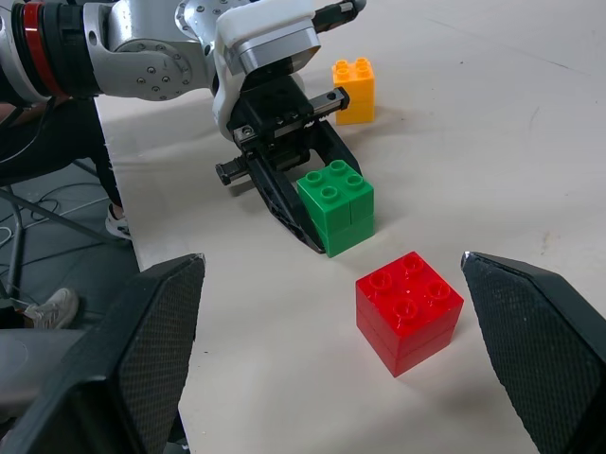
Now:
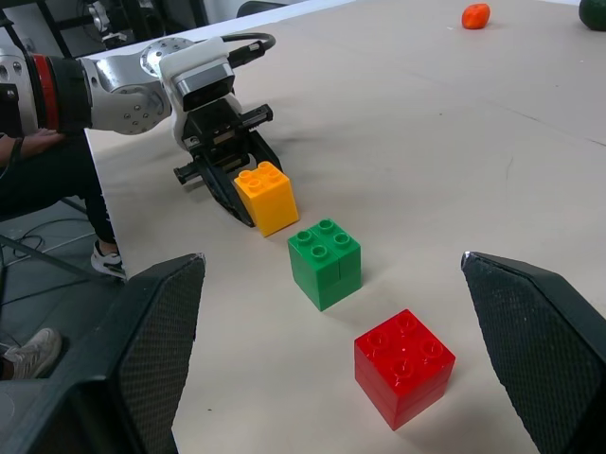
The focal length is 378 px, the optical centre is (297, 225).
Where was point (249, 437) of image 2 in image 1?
[244, 380]
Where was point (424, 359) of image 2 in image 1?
[430, 301]
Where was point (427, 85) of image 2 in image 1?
[448, 32]
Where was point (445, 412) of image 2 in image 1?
[450, 361]
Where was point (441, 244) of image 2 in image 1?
[455, 193]
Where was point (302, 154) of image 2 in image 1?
hidden
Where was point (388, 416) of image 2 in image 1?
[389, 361]
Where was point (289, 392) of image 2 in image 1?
[287, 337]
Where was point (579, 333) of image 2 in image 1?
on the gripper
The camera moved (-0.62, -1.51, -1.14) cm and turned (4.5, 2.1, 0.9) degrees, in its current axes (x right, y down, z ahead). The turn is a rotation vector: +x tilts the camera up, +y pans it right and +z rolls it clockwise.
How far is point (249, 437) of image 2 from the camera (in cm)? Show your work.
Same point in image 1: (244, 380)
Lens distortion: small
With the camera's turn undone = (244, 380) rotated by (-4.5, -2.1, -0.9) degrees = (230, 418)
Shift in x = 230 − 249 = -19 px
Pixels from centre = 230 − 297 = -67 px
Depth = (focal length × move right − pixels from centre × move ahead) ÷ shift = (378 × (-0.62) − (-67) × (-1.14)) ÷ (-19) = (-234.36 − 76.38) ÷ (-19) = -310.74 ÷ (-19) = 16.4 cm
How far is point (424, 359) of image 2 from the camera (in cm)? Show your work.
Same point in image 1: (430, 301)
Lens distortion: small
With the camera's turn undone = (430, 301) rotated by (-4.5, -2.1, -0.9) degrees = (418, 329)
Shift in y = 329 − 359 = -30 px
Pixels from centre = 329 − 225 = 104 px
Depth = (focal length × move down − pixels from centre × move ahead) ÷ shift = (378 × (-1.51) − 104 × (-1.14)) ÷ (-30) = (-570.78 − (-118.56)) ÷ (-30) = -452.22 ÷ (-30) = 15.1 cm
